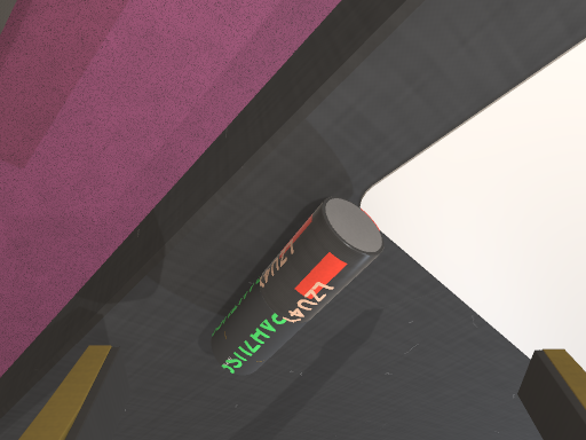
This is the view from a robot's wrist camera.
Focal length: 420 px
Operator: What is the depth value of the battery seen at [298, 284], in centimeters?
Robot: roughly 11.7 cm
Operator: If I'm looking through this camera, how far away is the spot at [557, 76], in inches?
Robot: roughly 4.0 in
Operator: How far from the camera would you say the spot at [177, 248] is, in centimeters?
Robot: roughly 12.8 cm
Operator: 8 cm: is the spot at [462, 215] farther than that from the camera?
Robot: yes
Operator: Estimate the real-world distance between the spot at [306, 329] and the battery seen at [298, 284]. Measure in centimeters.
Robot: roughly 6.2 cm
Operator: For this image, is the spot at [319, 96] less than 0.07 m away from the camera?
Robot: no
